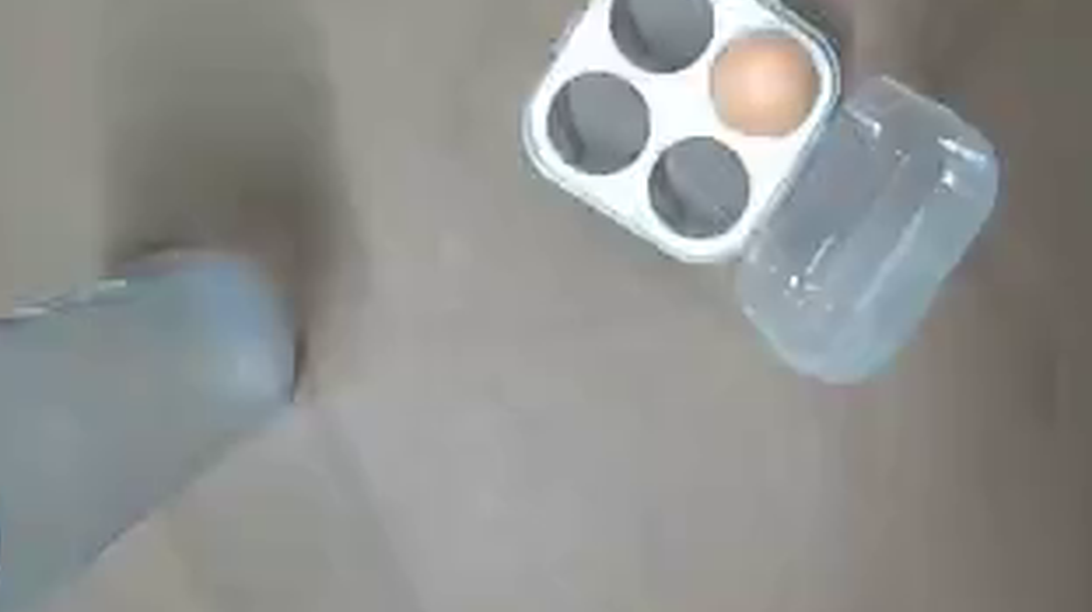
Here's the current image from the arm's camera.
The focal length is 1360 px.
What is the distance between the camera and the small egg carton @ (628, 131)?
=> 54.6 cm.
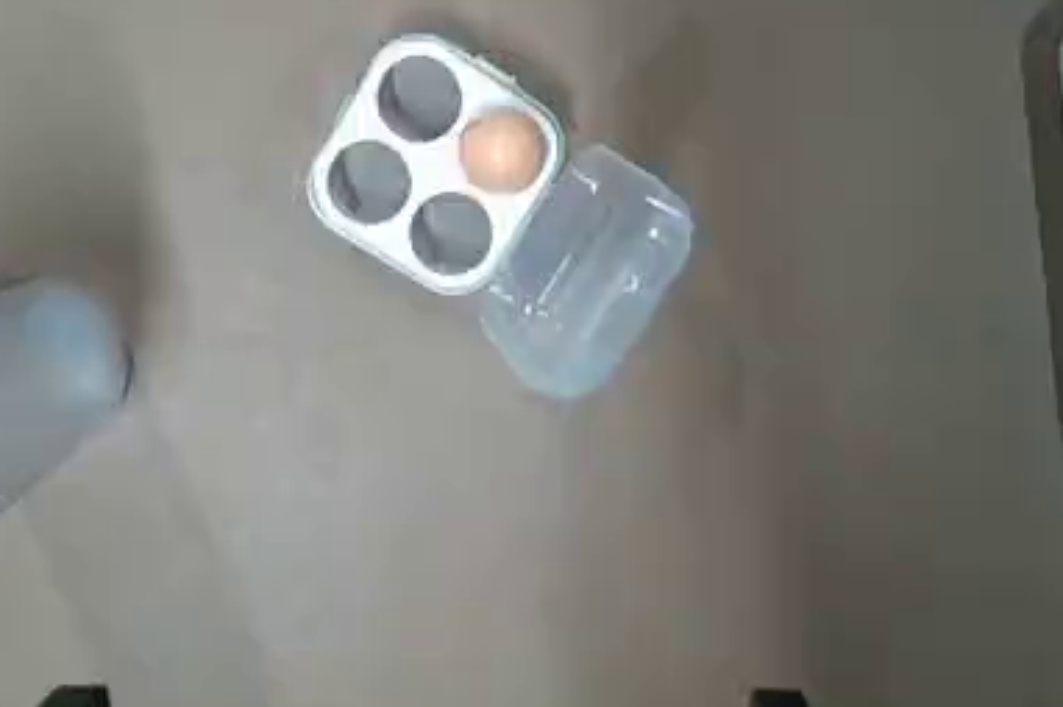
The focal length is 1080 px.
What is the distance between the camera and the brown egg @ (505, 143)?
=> 49.5 cm.
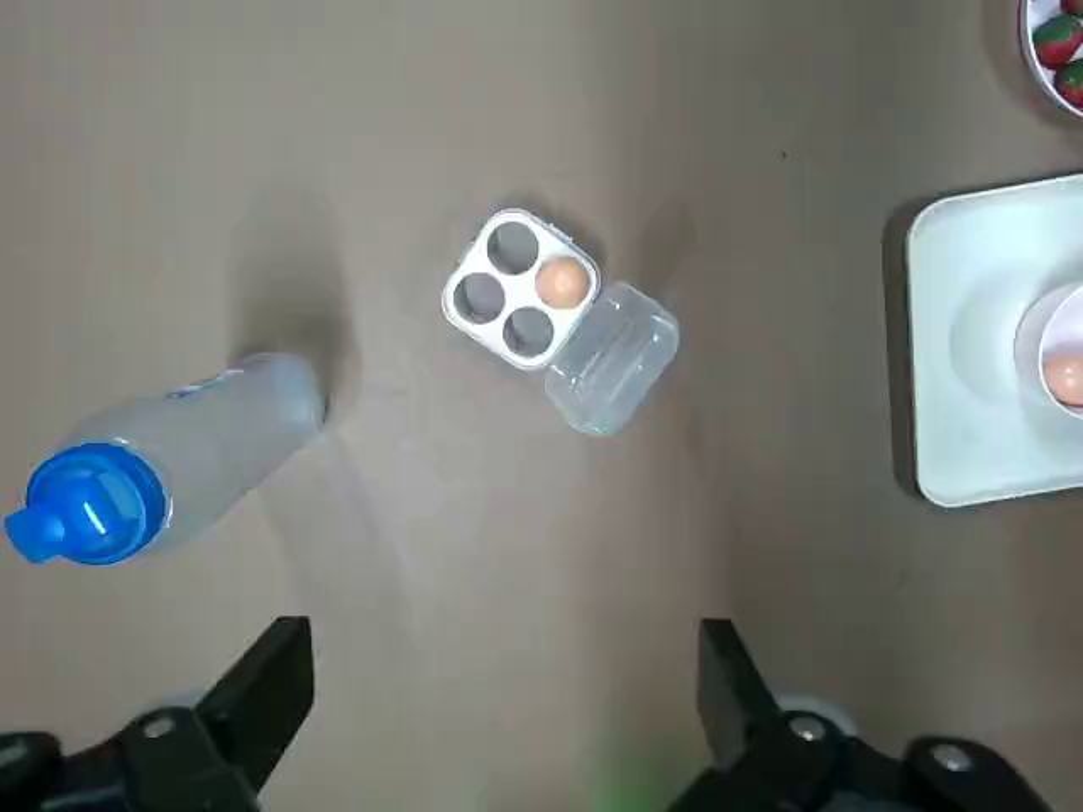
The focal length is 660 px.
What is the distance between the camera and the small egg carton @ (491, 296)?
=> 53.2 cm.
